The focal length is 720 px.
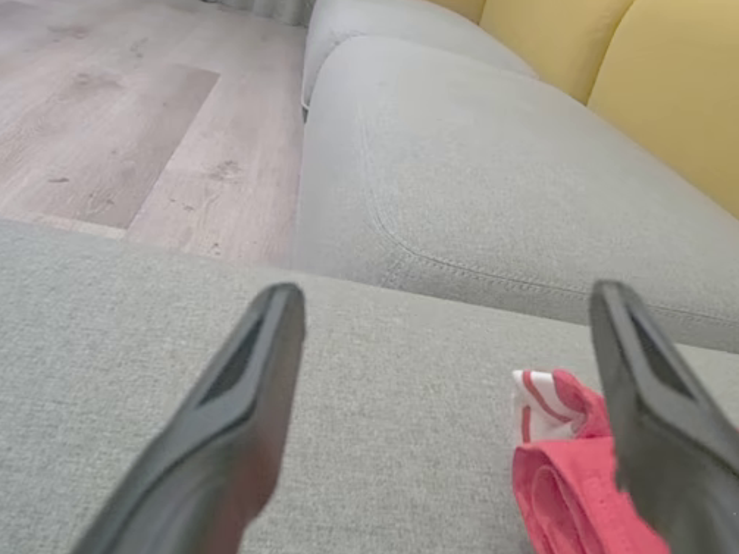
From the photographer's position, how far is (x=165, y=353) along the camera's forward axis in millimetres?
311

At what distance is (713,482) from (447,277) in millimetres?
518

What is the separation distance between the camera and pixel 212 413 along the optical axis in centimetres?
8.1

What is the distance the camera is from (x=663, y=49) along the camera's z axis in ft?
4.368

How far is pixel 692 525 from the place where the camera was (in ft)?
0.234

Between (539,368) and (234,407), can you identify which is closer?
(234,407)

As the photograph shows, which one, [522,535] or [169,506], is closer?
[169,506]

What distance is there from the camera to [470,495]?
26.9 cm

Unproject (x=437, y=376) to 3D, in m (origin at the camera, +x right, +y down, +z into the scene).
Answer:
(0.032, 0.047, 0.342)

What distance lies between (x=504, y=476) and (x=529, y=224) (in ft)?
1.321

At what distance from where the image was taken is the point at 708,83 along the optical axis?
1.154 meters

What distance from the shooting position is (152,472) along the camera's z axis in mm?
74

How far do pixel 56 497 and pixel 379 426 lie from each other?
0.118 meters

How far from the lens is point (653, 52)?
1376mm

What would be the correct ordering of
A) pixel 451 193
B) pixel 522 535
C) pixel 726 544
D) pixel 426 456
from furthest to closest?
pixel 451 193
pixel 426 456
pixel 522 535
pixel 726 544

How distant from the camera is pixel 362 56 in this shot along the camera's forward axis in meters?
1.300

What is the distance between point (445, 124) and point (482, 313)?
509 millimetres

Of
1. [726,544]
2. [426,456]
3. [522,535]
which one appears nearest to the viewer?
[726,544]

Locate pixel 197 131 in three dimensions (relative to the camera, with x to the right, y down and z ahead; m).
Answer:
(-0.403, -0.346, 1.733)

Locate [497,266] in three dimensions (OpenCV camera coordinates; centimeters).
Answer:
(10.8, -0.9, 59.8)

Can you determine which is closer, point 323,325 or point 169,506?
point 169,506

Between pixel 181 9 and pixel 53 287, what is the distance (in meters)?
3.047

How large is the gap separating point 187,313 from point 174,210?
3.331 ft
